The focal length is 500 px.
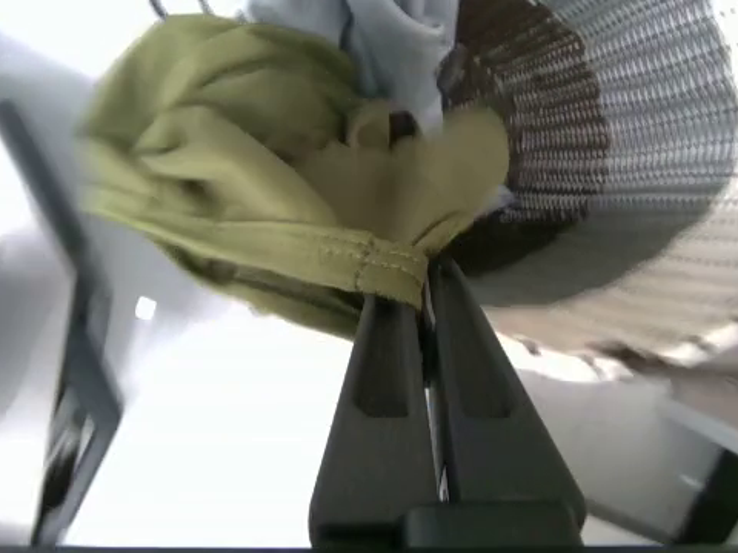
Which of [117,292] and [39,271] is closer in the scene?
[39,271]

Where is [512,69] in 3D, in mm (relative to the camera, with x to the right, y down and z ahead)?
(180, -260, 624)

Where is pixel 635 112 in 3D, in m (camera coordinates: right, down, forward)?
(0.303, -0.187, 0.562)

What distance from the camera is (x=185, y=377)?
2.276ft

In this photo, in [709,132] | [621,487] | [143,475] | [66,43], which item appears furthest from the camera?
[621,487]

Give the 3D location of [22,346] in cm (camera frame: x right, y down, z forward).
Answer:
(-28.2, 5.7, 40.3)

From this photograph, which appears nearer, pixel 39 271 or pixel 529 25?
pixel 39 271

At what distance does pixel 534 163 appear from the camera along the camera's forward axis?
686 millimetres

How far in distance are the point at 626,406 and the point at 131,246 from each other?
2.907ft

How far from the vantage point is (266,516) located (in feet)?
2.52

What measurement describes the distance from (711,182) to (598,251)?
13.2 cm

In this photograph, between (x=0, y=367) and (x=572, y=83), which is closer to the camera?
(x=0, y=367)

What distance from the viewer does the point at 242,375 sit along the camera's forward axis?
71.5 cm

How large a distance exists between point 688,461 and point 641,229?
0.74m

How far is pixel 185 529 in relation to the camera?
2.410 feet

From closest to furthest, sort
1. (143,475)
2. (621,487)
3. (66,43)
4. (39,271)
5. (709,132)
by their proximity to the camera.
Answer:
1. (39,271)
2. (709,132)
3. (66,43)
4. (143,475)
5. (621,487)

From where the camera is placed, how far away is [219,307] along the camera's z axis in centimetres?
68.3

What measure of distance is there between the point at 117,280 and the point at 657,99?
2.215 ft

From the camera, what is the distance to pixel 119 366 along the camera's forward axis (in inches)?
26.19

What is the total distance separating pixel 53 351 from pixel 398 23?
374mm

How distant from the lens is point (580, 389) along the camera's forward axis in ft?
2.92

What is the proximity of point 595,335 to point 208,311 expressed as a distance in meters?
0.51

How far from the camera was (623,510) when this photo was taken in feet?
3.19
